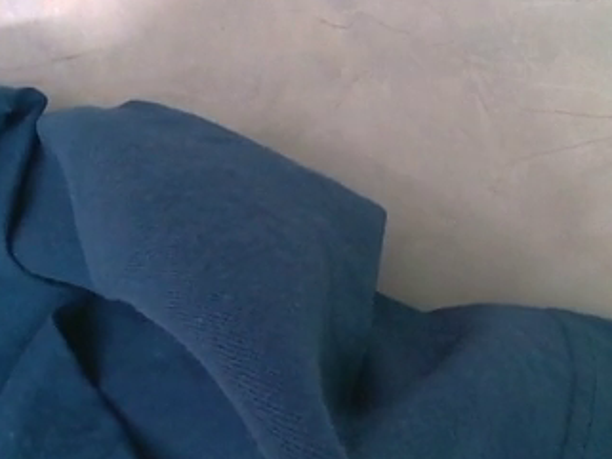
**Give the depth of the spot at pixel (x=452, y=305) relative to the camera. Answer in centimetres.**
Depth: 23.8 centimetres.

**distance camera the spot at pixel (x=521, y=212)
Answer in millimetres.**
229 millimetres, roughly.

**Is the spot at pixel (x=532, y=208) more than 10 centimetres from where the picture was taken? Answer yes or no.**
yes

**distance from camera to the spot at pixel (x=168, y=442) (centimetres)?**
24.3 centimetres or so.

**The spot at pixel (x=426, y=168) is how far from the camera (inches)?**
Roughly 9.4 inches.

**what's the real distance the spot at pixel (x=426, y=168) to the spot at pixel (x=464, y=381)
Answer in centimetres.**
roughly 9.9 centimetres

